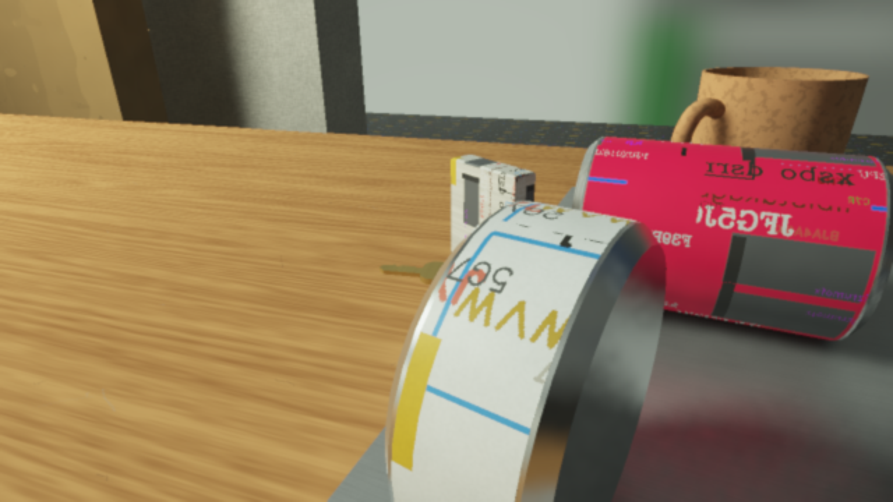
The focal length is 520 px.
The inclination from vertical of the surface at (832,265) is 10 deg.
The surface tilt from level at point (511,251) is 22 deg.
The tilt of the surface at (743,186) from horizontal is 40 deg.
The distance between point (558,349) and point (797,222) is 5.9 inches.
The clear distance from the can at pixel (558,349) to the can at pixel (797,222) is 2.3 inches.
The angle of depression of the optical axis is 24 deg.
